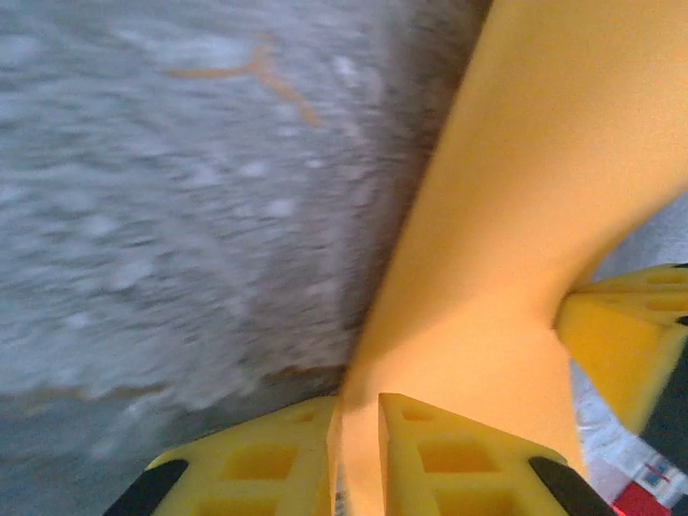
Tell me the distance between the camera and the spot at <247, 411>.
Looking through the camera, the spot at <247, 411> is about 0.078 meters away.
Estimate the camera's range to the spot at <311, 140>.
The spot at <311, 140> lies at roughly 0.063 meters from the camera.
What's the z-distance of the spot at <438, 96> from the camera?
The camera sees the spot at <438, 96> at a depth of 0.073 meters.
